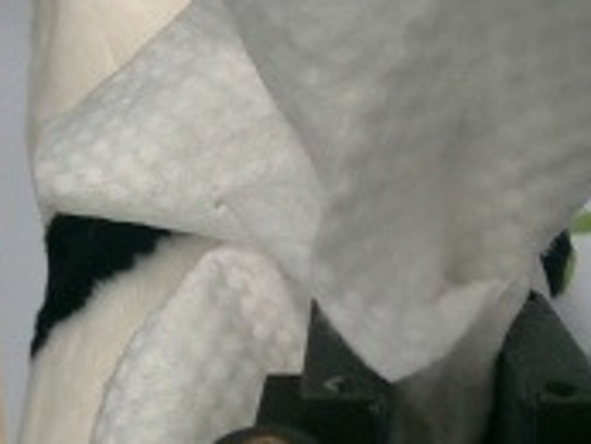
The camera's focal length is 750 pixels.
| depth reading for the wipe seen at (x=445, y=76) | 7.0 cm |
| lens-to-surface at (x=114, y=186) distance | 11.0 cm |
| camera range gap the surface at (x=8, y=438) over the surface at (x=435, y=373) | 16.5 cm |
